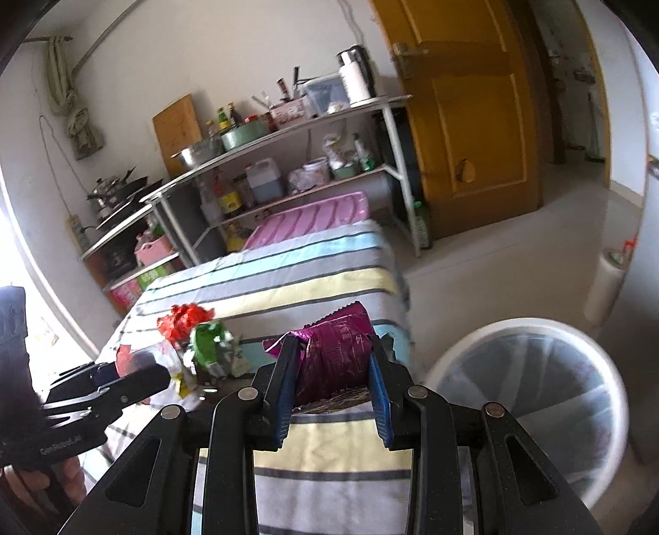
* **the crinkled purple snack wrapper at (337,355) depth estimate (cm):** 10.3
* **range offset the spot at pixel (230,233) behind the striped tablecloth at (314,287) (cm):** 104.4
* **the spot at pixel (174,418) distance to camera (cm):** 5.8
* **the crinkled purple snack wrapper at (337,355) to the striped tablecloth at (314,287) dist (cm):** 24.4
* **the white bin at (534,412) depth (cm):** 24.2
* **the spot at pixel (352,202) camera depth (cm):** 109.5
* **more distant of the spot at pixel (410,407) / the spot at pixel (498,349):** spot at pixel (498,349)
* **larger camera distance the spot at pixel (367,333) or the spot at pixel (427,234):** spot at pixel (427,234)
